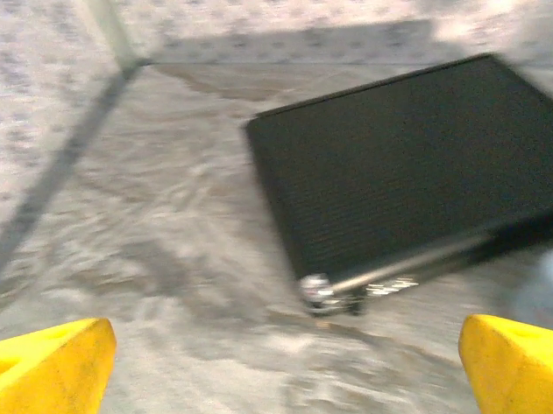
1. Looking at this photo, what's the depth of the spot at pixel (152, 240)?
In this image, the depth of the spot at pixel (152, 240) is roughly 344 mm.
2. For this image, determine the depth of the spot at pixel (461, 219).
The z-distance from the camera to the spot at pixel (461, 219) is 255 mm.
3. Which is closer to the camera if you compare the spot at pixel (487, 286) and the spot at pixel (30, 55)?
Between the spot at pixel (487, 286) and the spot at pixel (30, 55), the lens is nearest to the spot at pixel (487, 286).
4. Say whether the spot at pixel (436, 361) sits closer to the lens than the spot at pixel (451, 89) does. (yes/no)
Yes
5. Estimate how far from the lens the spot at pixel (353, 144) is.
The distance from the camera to the spot at pixel (353, 144) is 308 mm.
